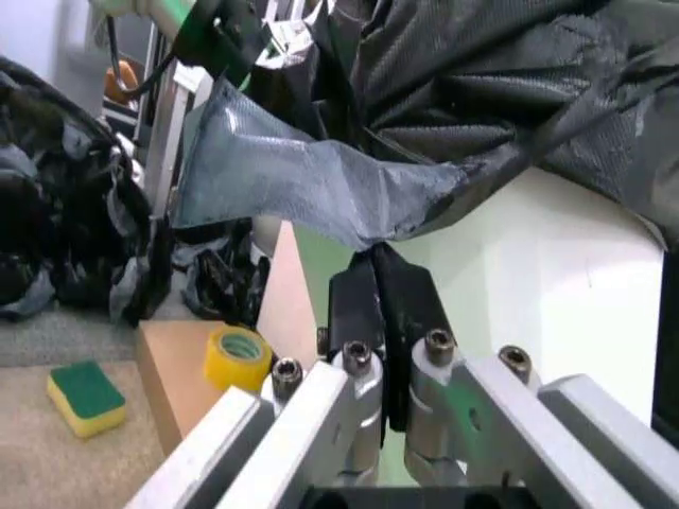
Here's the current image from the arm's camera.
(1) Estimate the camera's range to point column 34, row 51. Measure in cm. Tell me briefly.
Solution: From the viewpoint of this photo, point column 34, row 51 is 117.2 centimeters away.
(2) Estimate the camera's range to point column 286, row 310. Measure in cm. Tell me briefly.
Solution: From the viewpoint of this photo, point column 286, row 310 is 76.3 centimeters away.
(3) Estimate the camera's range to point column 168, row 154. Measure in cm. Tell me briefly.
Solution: From the viewpoint of this photo, point column 168, row 154 is 101.1 centimeters away.
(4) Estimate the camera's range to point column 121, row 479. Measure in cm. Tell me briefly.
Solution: From the viewpoint of this photo, point column 121, row 479 is 46.5 centimeters away.
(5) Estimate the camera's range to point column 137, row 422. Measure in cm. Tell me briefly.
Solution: From the viewpoint of this photo, point column 137, row 422 is 54.2 centimeters away.
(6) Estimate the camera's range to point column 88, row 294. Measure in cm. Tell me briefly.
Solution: From the viewpoint of this photo, point column 88, row 294 is 69.7 centimeters away.
